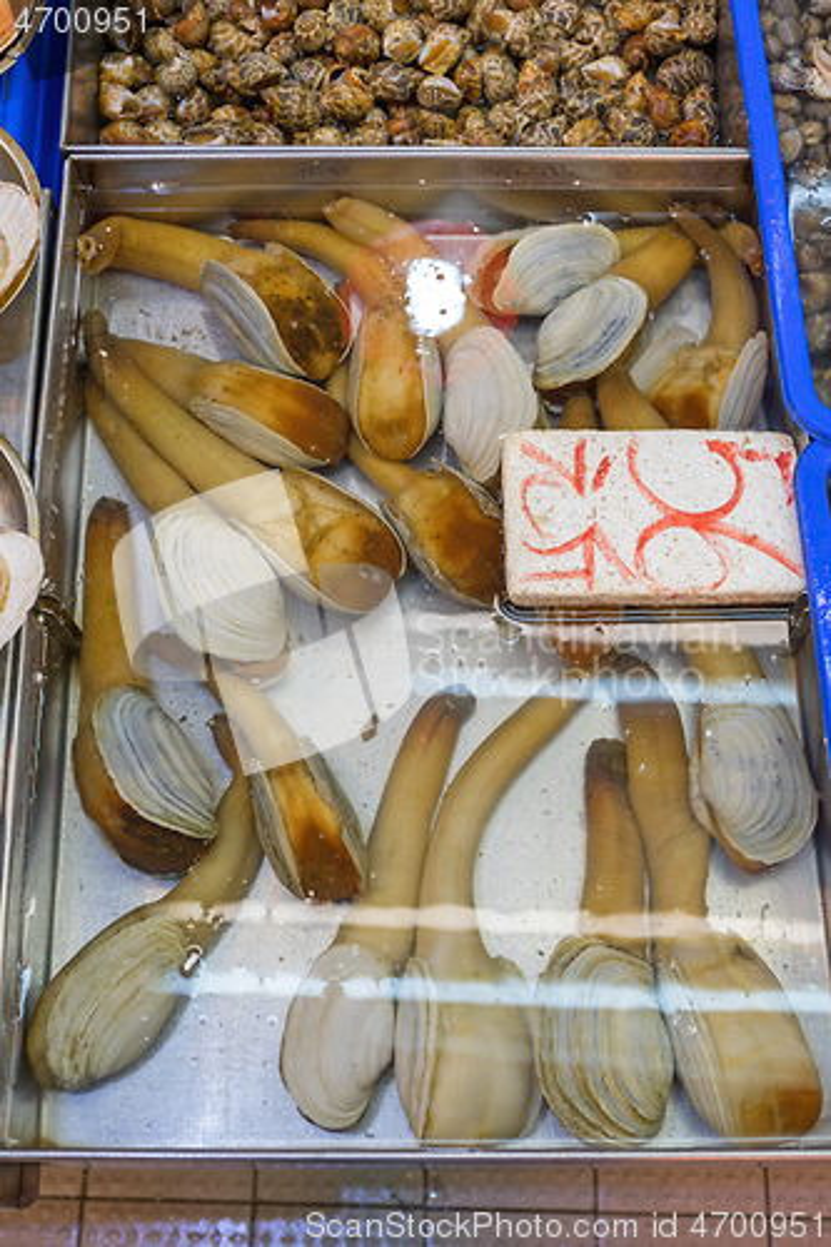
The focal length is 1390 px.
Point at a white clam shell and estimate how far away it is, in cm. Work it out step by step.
Pixel: (602, 1043)
Edges: (582, 938), (620, 1143)
Span in the image = √((620 − 582)² + (1143 − 938)²) = 208 px
Actual span ≈ 12.2 cm
Distance = focal length × actual span ÷ span in the image = 1390 × 12.2 ÷ 208 = 81.5 cm
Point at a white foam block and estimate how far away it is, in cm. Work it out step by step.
Pixel: (650, 519)
Edges: (505, 515), (797, 524)
Span in the image = √((797 − 505)² + (524 − 515)²) = 292 px
Actual span ≈ 18.8 cm
Distance = focal length × actual span ÷ span in the image = 1390 × 18.8 ÷ 292 = 89.5 cm
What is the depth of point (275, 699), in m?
0.90
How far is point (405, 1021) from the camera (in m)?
0.82
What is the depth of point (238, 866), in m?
0.86
